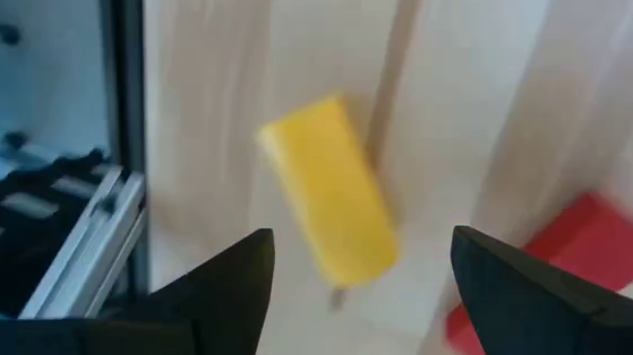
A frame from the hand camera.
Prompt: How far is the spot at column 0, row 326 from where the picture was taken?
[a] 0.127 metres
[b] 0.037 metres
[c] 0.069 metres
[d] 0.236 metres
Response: [b] 0.037 metres

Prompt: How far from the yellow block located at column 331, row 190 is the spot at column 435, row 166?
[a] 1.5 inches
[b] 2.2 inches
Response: [a] 1.5 inches

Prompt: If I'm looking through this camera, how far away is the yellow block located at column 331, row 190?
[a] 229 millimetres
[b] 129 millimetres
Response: [b] 129 millimetres

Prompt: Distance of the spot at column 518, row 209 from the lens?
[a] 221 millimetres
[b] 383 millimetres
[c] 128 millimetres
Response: [c] 128 millimetres

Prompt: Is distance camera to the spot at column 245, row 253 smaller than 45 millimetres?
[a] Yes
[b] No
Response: [b] No

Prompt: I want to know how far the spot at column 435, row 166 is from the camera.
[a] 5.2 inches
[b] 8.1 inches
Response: [a] 5.2 inches

